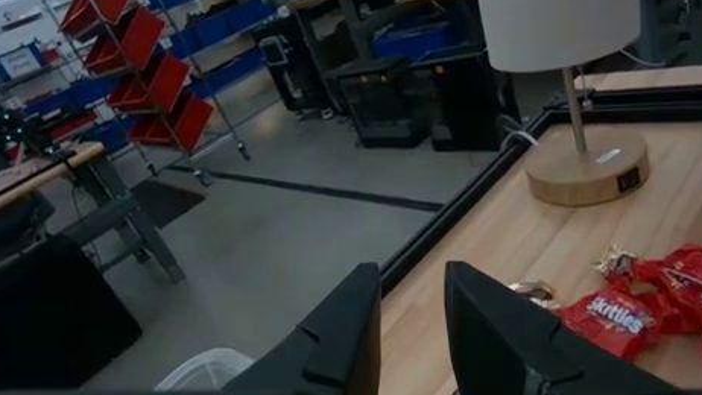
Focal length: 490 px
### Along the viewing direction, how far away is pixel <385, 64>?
Approximately 115.3in

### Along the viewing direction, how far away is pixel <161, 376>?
Approximately 80.4in

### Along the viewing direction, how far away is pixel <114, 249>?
Approximately 122.7in

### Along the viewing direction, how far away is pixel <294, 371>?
Approximately 2.4in

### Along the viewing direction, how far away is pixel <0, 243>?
Approximately 111.8in

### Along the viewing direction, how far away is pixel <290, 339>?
Approximately 2.7in

